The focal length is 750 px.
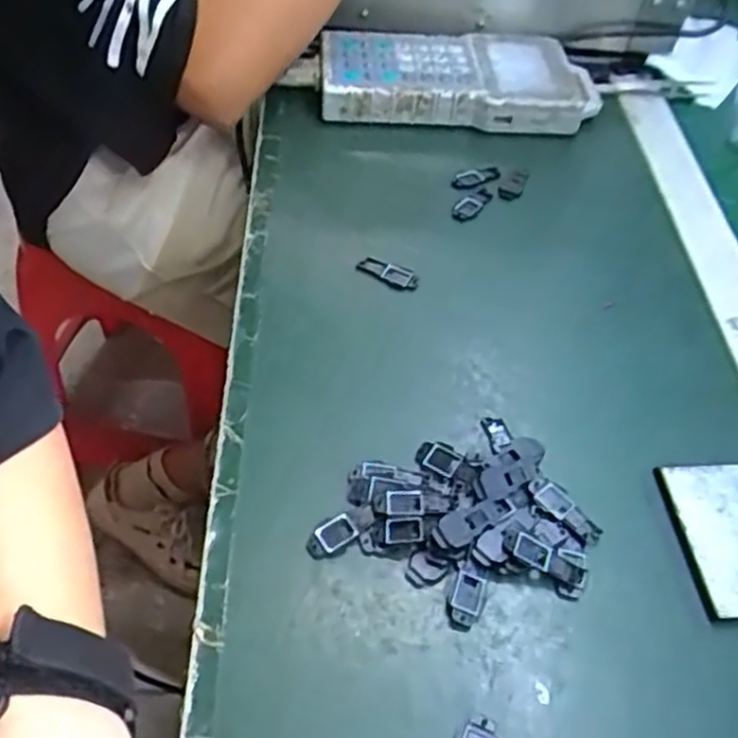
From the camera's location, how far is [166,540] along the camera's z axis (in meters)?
1.00

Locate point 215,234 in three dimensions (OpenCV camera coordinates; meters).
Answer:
(-0.158, -0.138, 0.768)

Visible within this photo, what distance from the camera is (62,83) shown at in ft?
1.87

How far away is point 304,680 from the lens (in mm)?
316

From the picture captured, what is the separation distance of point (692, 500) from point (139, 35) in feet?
1.50

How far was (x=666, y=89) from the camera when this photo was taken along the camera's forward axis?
2.098 feet

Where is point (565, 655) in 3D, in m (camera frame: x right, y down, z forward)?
(0.086, 0.125, 0.328)

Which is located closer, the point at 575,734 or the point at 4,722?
the point at 4,722

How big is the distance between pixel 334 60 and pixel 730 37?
0.38 metres

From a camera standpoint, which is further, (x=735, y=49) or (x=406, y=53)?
(x=735, y=49)

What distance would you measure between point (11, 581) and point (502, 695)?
201 mm

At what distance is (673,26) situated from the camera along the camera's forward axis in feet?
2.12

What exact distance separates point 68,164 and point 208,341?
244 mm

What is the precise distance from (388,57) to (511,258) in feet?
0.66

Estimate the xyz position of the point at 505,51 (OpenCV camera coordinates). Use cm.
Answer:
(11.2, -26.0, 61.3)

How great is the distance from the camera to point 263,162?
53.6cm

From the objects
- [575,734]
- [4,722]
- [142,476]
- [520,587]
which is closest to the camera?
[4,722]

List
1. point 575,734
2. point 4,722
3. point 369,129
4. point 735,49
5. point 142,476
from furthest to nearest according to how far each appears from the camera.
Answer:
point 142,476
point 735,49
point 369,129
point 575,734
point 4,722

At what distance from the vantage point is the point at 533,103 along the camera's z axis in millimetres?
558

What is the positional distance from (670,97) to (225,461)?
50.8 cm

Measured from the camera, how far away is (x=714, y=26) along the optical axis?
675 millimetres

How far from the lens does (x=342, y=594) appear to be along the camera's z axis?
1.112 ft

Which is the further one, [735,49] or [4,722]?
[735,49]
